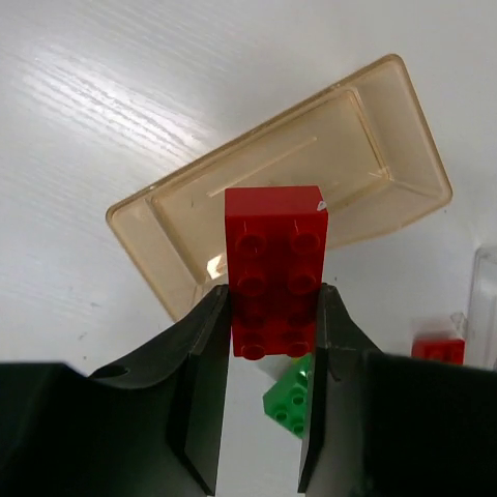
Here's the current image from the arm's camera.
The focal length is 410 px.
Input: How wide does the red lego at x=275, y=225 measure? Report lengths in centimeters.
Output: 3.0 cm
